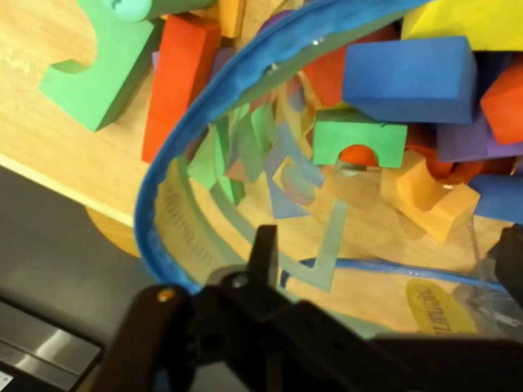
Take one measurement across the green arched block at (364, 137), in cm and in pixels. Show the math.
Physical span ≈ 8.0 cm
Endpoints: (312, 135), (406, 139)
Span in the image = √((406 − 312)² + (139 − 135)²) = 94 px
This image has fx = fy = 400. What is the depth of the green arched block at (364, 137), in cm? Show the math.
Depth = focal length × physical span / span in the image = 400 × 8.0 / 94 = 34.0 cm
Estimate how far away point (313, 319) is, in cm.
9.0
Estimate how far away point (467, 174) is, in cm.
36.3
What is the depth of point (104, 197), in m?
0.54
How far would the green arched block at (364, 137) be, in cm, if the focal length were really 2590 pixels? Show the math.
Depth = focal length × physical span / span in the image = 2590 × 8.0 / 94 = 220.4 cm
